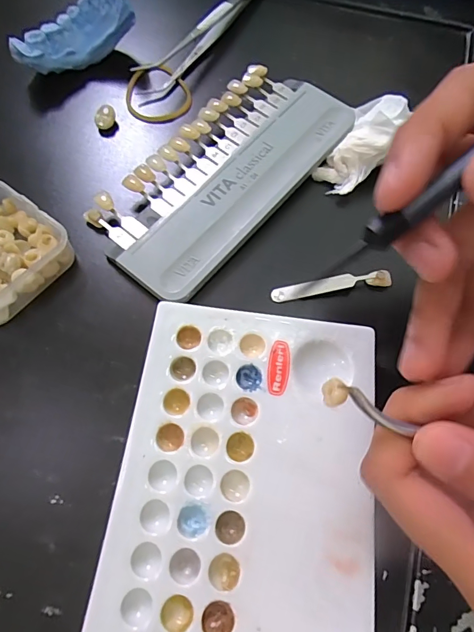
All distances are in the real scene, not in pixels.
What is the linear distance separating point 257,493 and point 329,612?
4.3 centimetres

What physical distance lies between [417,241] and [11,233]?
0.585 feet

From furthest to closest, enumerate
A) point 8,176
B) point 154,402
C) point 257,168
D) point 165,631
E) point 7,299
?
point 8,176 → point 257,168 → point 7,299 → point 154,402 → point 165,631

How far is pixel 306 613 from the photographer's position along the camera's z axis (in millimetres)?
133

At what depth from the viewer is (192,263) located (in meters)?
0.19

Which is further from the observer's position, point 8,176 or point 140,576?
point 8,176

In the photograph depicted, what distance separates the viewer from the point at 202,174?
215 mm

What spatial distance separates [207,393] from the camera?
16.3 cm

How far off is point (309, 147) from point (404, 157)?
122 millimetres

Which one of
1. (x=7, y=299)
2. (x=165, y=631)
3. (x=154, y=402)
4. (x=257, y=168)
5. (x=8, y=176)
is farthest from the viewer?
(x=8, y=176)

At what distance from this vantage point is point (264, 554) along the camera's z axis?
139mm

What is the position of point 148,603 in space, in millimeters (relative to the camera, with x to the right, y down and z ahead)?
(-29, 95, 134)

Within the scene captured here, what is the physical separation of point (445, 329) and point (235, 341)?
0.08 metres

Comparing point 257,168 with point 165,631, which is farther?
point 257,168

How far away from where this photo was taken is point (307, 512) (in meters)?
0.14

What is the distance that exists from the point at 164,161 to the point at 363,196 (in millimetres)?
104

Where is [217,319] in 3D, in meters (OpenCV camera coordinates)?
(-0.008, 0.002, 0.176)

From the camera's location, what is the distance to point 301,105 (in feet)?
0.75

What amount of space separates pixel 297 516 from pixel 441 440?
6.0 centimetres

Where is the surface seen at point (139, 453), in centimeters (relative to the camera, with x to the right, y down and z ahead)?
(-3.6, 5.1, 15.2)

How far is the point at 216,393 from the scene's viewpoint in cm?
16.3

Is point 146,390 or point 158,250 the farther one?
point 158,250

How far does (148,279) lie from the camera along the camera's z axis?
188mm
